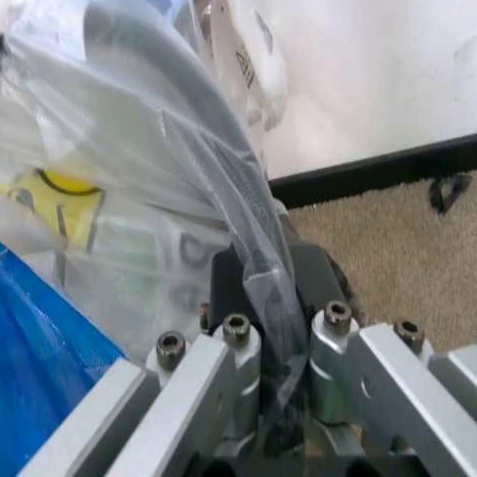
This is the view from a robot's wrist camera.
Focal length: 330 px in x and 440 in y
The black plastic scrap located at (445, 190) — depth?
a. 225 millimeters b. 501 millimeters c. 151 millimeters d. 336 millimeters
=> b. 501 millimeters
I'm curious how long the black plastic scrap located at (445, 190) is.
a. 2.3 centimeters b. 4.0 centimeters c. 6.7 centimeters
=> c. 6.7 centimeters
